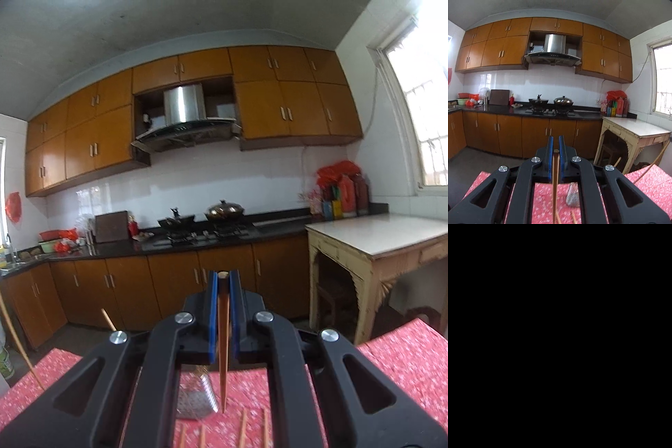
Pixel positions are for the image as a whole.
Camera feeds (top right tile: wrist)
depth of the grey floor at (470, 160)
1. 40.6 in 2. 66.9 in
1. 40.6 in
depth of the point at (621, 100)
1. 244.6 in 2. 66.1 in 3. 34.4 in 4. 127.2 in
2. 66.1 in
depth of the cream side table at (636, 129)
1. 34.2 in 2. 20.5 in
1. 34.2 in
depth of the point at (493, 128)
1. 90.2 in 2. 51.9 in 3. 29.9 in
2. 51.9 in
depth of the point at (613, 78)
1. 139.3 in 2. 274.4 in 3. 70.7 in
3. 70.7 in
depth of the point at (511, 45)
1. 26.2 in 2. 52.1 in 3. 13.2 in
2. 52.1 in
